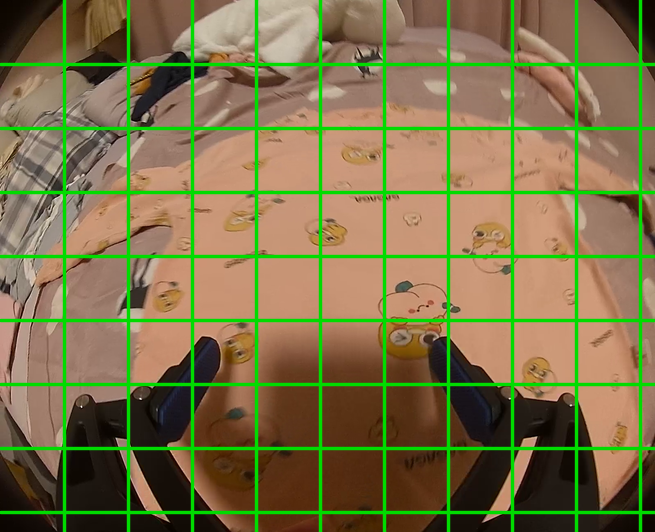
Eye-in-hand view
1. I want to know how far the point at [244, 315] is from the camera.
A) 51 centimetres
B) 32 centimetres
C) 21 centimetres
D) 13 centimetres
D
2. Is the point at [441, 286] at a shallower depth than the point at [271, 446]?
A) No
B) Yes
A
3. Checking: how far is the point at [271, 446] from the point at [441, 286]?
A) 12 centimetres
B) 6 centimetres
A
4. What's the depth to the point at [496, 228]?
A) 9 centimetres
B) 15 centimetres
B
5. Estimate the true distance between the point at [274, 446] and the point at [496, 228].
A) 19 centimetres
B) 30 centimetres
A
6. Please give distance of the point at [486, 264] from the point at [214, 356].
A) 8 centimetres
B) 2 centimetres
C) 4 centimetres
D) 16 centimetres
D
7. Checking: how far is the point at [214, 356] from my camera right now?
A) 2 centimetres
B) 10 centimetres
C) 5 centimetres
B
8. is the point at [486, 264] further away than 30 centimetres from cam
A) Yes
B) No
B
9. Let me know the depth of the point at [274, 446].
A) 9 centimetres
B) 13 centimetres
A
